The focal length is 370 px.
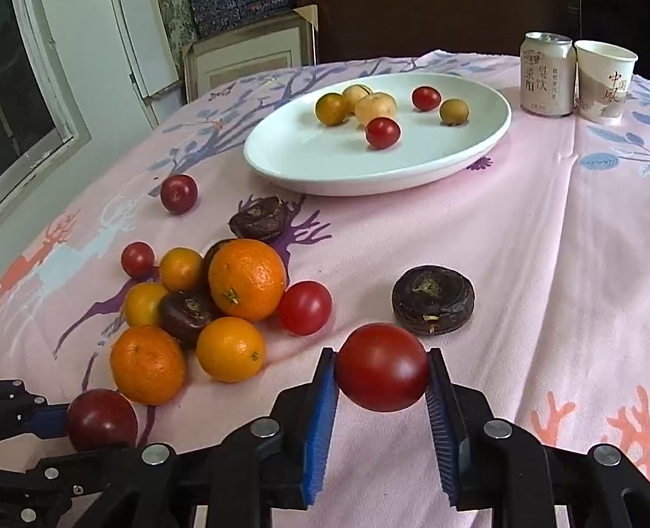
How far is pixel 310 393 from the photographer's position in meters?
0.098

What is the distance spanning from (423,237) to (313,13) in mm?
1161

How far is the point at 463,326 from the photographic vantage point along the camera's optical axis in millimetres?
181

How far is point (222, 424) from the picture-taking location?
0.177m

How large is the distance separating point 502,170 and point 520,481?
0.877 ft

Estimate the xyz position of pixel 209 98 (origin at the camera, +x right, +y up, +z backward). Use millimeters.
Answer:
(-242, 327, -667)

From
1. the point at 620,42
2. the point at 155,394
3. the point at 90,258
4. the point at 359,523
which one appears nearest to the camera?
the point at 359,523

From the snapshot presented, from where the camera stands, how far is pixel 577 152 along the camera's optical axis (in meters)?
0.262

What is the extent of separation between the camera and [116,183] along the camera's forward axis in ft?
1.530

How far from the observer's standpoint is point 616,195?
21.0 centimetres

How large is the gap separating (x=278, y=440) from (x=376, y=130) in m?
0.285

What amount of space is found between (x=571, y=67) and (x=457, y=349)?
1.080 feet

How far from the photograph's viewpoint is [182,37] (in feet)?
4.426

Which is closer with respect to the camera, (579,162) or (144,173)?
(579,162)

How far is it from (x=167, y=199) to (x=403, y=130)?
9.57 inches

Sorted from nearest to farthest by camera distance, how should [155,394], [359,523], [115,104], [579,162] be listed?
[359,523], [155,394], [579,162], [115,104]

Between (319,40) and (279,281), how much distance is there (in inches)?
47.86

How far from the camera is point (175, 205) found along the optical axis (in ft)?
1.096

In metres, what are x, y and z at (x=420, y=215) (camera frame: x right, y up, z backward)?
(0.066, 0.034, -0.252)

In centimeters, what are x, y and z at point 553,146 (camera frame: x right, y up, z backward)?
(20.6, 11.0, -27.9)

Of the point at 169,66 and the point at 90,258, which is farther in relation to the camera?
the point at 169,66

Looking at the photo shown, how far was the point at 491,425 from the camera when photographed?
0.246 feet

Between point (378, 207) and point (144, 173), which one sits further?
point (144, 173)
